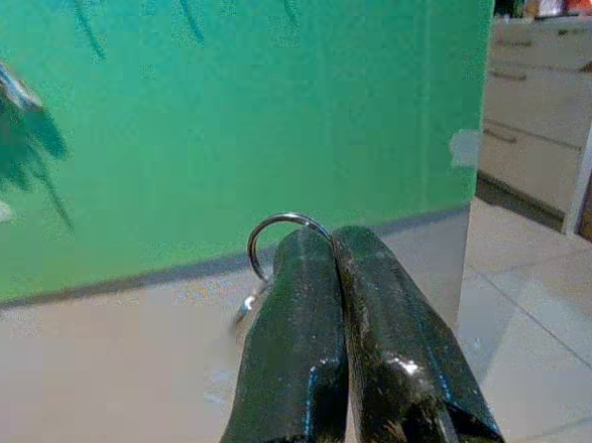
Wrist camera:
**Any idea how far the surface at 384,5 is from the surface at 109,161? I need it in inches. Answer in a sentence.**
The actual distance between the surface at 384,5 and the surface at 109,161 is close to 13.0 in.

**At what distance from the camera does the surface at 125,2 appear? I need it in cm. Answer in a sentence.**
Relative to the camera, the surface at 125,2 sits at a depth of 37.3 cm.

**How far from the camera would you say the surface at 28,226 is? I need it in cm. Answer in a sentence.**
The surface at 28,226 lies at roughly 45.1 cm from the camera.

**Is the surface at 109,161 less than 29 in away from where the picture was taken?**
yes

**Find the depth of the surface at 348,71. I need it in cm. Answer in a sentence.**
From the lens, the surface at 348,71 is about 43.9 cm away.

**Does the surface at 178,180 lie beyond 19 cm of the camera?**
yes

